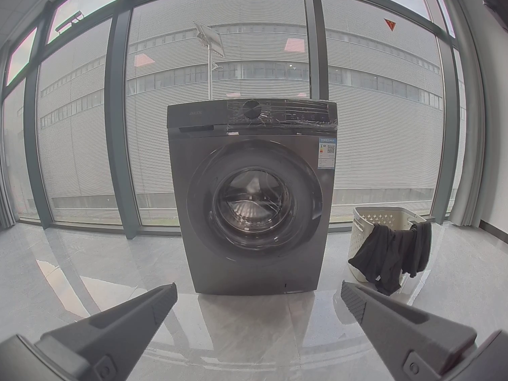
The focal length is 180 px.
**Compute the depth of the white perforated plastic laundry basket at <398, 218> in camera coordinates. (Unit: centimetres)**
87.1 cm

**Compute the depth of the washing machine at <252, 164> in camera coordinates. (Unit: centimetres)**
57.4 cm

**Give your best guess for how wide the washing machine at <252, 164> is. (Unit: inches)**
22.6 in

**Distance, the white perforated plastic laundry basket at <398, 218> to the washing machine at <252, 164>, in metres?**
0.950 m

